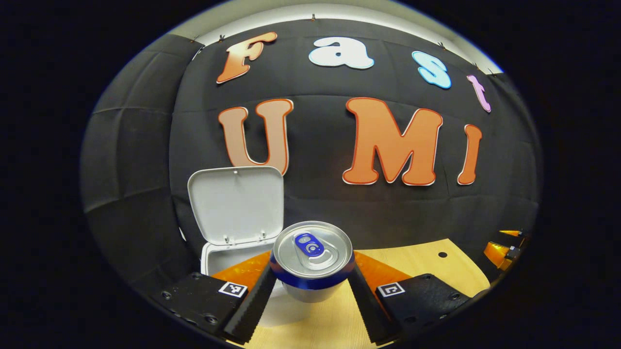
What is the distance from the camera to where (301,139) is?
50.9cm

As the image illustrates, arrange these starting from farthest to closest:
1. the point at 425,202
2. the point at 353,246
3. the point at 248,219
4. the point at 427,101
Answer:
the point at 353,246 → the point at 425,202 → the point at 427,101 → the point at 248,219

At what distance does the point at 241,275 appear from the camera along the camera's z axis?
8.4 centimetres

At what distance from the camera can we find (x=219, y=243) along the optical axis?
309mm

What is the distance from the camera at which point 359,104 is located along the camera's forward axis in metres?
0.438

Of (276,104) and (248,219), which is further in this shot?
(276,104)

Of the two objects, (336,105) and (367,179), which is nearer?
(336,105)

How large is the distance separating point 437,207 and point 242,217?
74.4 centimetres

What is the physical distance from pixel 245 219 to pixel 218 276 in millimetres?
284

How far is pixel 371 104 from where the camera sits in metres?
0.431

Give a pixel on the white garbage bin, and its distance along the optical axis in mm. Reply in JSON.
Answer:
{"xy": [216, 261], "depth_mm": 278}

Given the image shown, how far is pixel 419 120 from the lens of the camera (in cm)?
41.4

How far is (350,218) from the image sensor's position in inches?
23.52

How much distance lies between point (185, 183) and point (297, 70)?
0.755 metres

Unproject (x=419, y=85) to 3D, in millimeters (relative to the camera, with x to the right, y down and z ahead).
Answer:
(420, -405, 388)

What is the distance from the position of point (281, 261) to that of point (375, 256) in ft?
2.296

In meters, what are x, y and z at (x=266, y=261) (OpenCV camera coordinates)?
(-0.038, 0.082, 0.112)

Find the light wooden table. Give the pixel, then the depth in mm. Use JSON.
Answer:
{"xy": [417, 261], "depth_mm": 490}

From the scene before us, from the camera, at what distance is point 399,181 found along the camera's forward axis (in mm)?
503
